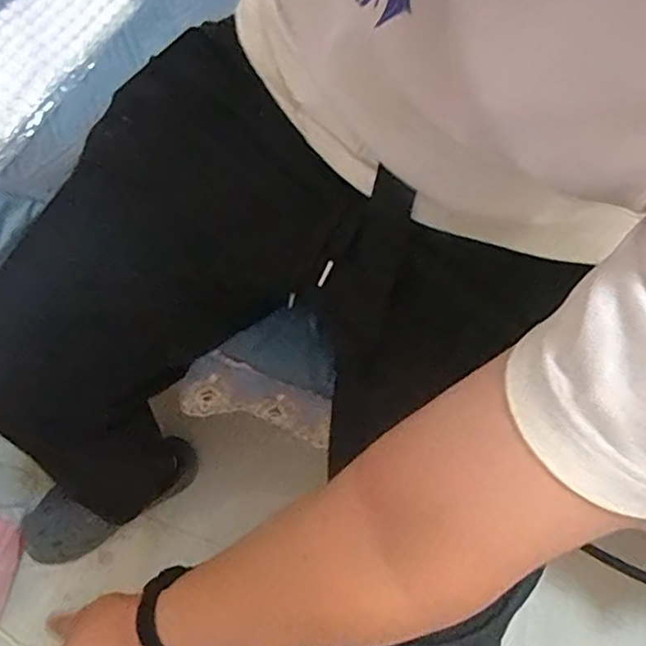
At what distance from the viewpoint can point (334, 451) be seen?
0.520m

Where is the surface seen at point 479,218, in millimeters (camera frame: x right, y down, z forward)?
(101, -69, 406)

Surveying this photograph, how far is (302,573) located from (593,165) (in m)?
0.234

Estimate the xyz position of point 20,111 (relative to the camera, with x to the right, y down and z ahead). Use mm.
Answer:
(-307, -214, 556)

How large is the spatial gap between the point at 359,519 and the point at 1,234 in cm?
45.3

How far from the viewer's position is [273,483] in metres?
0.881

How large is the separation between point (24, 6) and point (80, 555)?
2.438 ft

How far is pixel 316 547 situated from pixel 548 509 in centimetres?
11.8

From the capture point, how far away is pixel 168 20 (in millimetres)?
635

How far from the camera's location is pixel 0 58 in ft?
1.861

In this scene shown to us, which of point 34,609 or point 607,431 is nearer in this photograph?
point 607,431

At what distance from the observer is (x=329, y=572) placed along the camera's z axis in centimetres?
30.2

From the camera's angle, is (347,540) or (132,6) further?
(132,6)

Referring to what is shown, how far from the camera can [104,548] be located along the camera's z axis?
85.4 centimetres

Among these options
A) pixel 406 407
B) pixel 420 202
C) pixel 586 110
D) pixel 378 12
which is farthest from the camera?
pixel 406 407

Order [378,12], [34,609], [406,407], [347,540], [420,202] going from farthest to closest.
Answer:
1. [34,609]
2. [406,407]
3. [420,202]
4. [347,540]
5. [378,12]

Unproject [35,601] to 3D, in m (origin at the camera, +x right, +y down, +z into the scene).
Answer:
(-0.422, 0.408, 0.796)

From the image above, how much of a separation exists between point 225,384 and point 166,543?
403 millimetres

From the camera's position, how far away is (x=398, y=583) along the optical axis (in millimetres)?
281

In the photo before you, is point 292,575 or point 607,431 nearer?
point 607,431

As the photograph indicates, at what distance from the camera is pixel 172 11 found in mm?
636

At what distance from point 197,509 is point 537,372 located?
75.6cm

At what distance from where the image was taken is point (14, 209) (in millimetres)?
539
